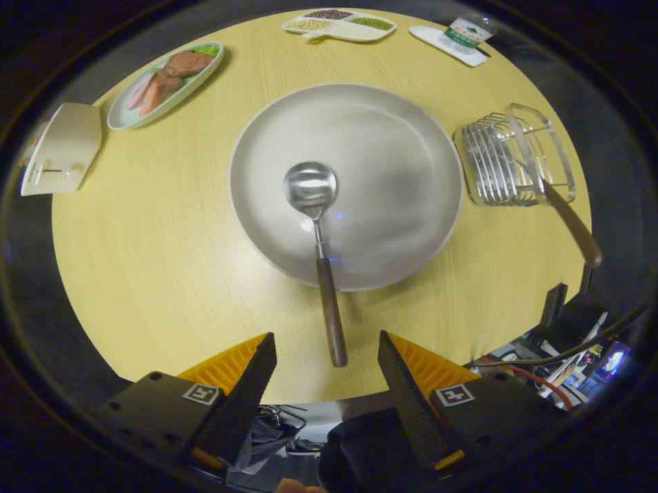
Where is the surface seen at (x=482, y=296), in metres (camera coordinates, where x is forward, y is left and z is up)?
(0.217, -0.183, -0.067)

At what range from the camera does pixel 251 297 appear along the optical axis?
8.26 inches

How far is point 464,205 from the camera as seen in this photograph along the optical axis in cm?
20.6

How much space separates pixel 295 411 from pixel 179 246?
0.819m

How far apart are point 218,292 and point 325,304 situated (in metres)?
0.118

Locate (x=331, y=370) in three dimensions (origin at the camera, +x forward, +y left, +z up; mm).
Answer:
(218, -2, -160)

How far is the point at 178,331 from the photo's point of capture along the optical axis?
0.213m

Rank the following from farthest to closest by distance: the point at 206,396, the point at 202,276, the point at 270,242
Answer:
the point at 202,276
the point at 270,242
the point at 206,396

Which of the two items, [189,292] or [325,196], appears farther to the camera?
[189,292]

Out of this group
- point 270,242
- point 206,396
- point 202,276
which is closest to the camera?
point 206,396

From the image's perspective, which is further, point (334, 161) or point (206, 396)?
point (334, 161)

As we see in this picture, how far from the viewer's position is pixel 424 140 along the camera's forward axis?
181 mm

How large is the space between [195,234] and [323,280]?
0.463 ft

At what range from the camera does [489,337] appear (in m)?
0.225

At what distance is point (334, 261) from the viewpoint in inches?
7.84

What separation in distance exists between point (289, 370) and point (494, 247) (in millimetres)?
290

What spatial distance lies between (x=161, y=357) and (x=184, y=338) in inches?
3.29

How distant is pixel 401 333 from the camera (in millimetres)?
216

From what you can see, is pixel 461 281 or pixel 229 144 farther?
pixel 461 281

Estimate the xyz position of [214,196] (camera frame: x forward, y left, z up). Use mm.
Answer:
(196, 112, 57)

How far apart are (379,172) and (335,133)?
60 millimetres

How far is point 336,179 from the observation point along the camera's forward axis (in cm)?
19.4

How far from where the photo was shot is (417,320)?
0.215 m
